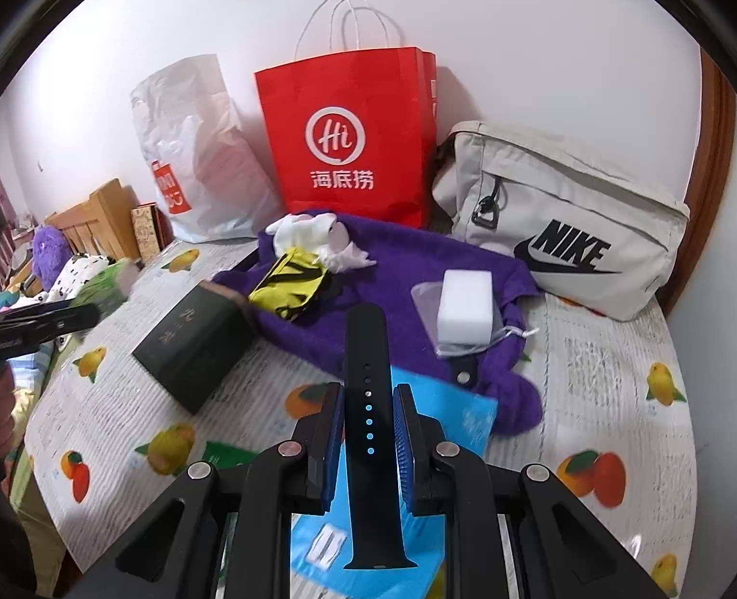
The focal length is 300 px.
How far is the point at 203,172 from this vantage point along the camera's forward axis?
36.2cm

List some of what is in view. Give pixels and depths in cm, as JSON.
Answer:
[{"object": "black strap", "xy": [366, 423], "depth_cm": 10.8}]

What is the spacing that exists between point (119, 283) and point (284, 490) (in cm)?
21.2

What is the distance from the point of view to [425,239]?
0.378 m

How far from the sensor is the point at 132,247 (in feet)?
2.532

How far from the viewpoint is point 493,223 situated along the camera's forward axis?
31.6 cm

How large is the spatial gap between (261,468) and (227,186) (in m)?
0.445

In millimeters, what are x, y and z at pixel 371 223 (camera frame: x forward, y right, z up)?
(406, 4, 107)

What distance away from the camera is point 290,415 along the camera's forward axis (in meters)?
0.244

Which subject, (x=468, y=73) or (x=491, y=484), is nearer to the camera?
(x=491, y=484)

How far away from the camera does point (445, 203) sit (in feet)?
1.243

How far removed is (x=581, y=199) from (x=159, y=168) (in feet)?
1.927

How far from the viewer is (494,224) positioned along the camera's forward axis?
0.317 metres

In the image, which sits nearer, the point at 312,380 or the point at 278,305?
the point at 312,380

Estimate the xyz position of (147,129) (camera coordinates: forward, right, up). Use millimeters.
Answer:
(309, -341, 271)

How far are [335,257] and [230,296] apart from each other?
0.398 ft

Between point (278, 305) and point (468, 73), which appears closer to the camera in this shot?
point (278, 305)

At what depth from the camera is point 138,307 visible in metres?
0.377
